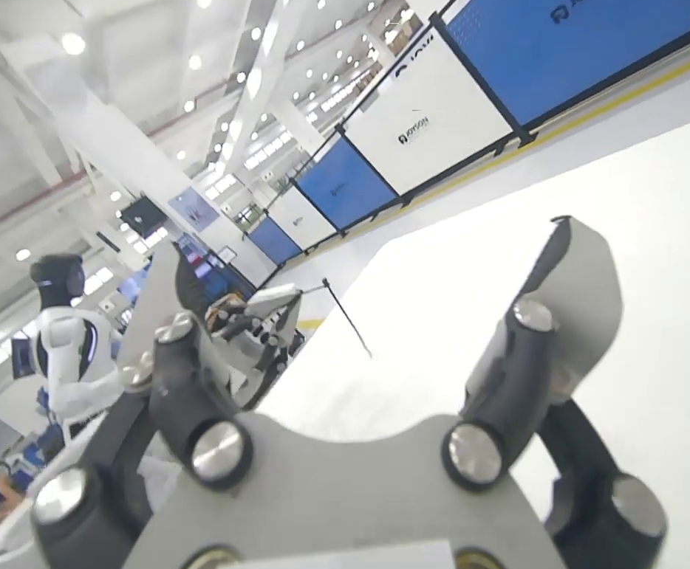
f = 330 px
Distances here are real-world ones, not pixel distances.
Question: Now find how far point (570,20) is from point (190,67).
Answer: 4.91 meters or so.

Question: Point (380,425) to point (77,399), how far?
Answer: About 1.30 meters, straight-line.

Question: Which one is deeper in the image, point (76,357) or point (190,67)?
Answer: Point (190,67) sits farther back.

Question: Tell me the distance between point (484,7) and point (88,116).
Answer: ~4.30 meters

Question: For this image, determine the depth of point (380,425).
Answer: 0.40 meters, roughly.

Question: Tell me how far into the scene point (77,399) sits, measured from the camera.
Answer: 1.30 meters.

Question: Find the distance between point (484,7) and the camera.
Answer: Estimated at 1.39 meters.

